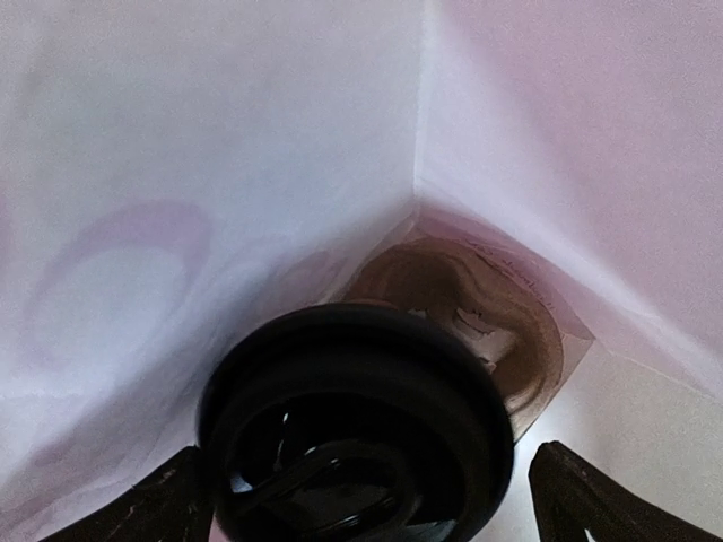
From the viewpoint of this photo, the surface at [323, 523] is 8.6 cm away.
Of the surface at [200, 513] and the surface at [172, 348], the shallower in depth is the surface at [200, 513].
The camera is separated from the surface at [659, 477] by 17.3 cm.
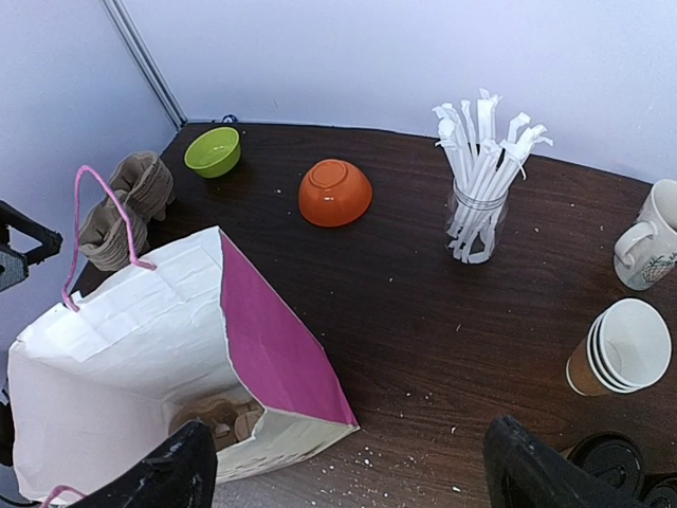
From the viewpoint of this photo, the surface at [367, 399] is 39.0 cm away.
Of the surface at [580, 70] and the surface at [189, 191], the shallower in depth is the surface at [580, 70].
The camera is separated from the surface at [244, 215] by 58.0 cm.
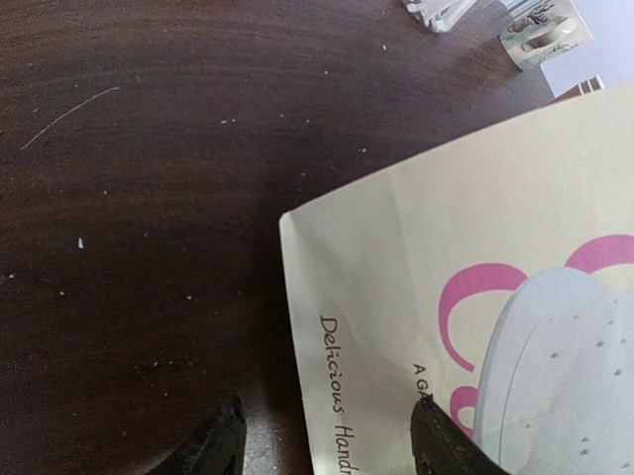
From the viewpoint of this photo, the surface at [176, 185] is 13.6 cm away.
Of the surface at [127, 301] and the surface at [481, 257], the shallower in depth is the surface at [481, 257].
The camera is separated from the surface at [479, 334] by 8.1 cm.
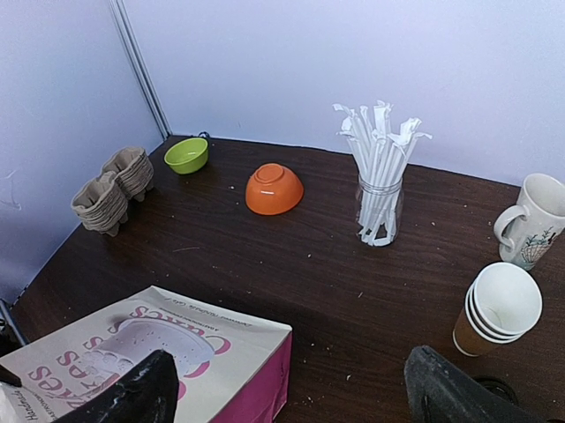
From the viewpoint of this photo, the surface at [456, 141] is 52.9 cm away.
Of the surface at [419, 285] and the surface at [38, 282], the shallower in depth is the surface at [419, 285].
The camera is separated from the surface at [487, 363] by 29.8 cm.
